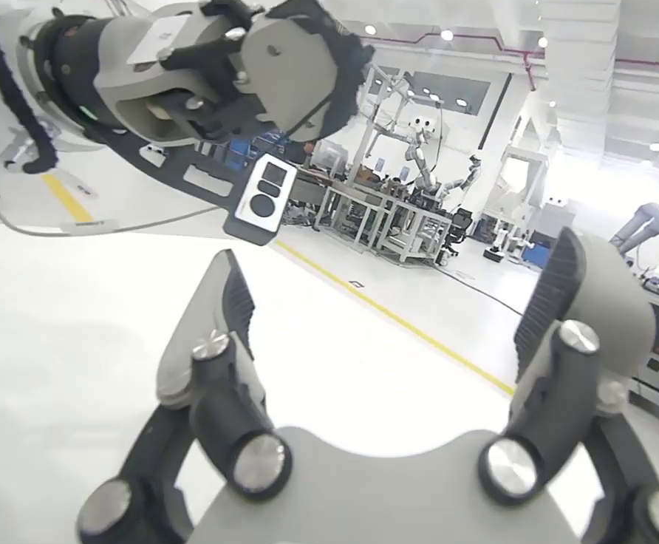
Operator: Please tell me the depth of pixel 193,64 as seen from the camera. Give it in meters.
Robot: Close to 0.15 meters.
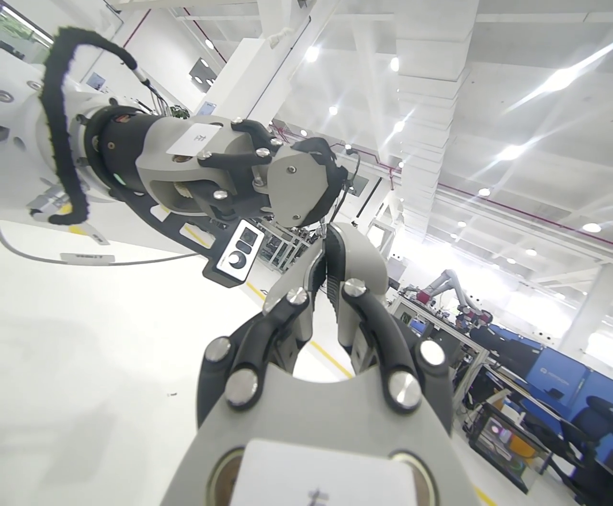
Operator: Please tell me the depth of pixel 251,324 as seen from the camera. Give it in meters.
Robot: Close to 0.08 meters.
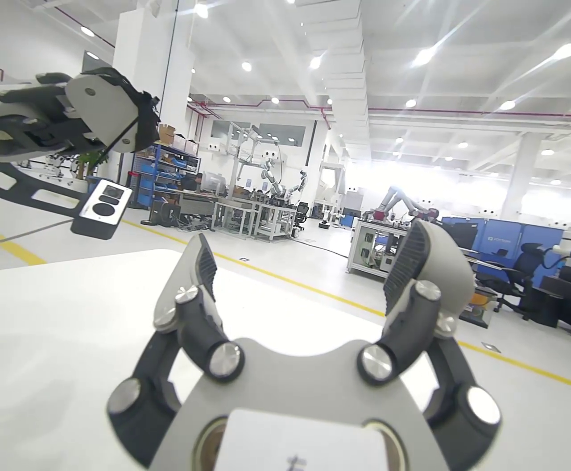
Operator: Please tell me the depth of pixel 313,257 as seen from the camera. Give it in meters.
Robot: Close to 3.89 meters.
